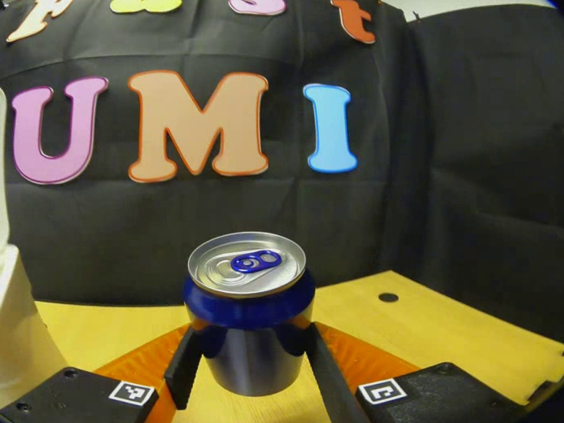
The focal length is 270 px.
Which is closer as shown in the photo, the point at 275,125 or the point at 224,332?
the point at 224,332

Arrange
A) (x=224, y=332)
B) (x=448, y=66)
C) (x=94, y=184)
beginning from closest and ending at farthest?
(x=224, y=332), (x=94, y=184), (x=448, y=66)

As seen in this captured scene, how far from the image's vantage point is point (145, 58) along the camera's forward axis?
43.5 cm

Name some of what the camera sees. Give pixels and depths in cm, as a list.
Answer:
- pop can (249, 315): 9.5 cm
- pale wooden tabletop (435, 331): 45.9 cm

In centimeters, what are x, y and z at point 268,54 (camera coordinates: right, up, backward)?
(-2.4, 45.0, -53.4)

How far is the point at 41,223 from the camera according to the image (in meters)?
0.411

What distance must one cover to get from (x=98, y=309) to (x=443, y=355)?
76.8 cm

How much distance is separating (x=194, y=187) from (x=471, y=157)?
730mm

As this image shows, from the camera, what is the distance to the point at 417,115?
0.689m

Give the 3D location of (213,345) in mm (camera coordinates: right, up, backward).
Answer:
(-31, -75, -107)

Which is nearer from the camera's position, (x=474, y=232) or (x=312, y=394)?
(x=312, y=394)

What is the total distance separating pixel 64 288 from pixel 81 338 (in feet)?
0.765

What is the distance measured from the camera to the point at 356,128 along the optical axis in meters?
0.644

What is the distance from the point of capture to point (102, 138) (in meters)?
0.438

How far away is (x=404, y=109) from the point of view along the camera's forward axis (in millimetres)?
690

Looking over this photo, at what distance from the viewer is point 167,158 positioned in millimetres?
503

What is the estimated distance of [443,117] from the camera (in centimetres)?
62.5

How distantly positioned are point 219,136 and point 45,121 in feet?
1.454
